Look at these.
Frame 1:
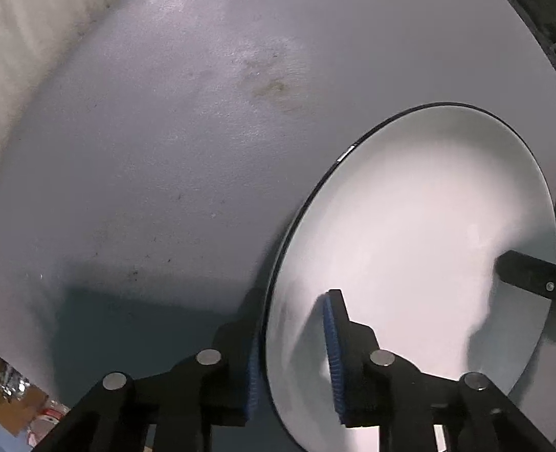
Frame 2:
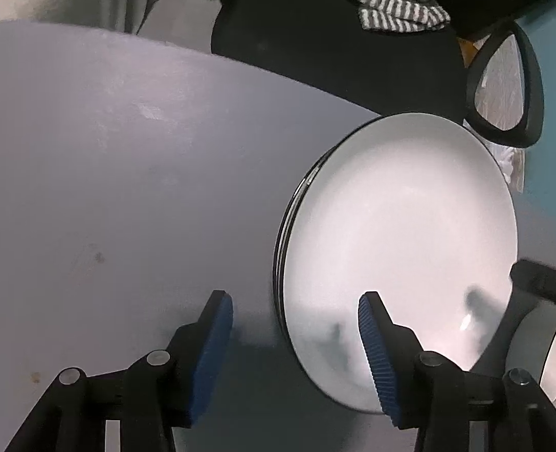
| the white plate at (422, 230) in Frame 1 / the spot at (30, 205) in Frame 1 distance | 6.3 in. |
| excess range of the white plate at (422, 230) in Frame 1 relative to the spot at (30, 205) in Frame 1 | 1.4 in. |
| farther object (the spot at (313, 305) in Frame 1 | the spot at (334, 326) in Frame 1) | The spot at (313, 305) in Frame 1. |
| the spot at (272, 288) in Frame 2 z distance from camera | 7.0 in. |
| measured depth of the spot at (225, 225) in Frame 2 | 6.8 in. |
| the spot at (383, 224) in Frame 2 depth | 7.1 in. |
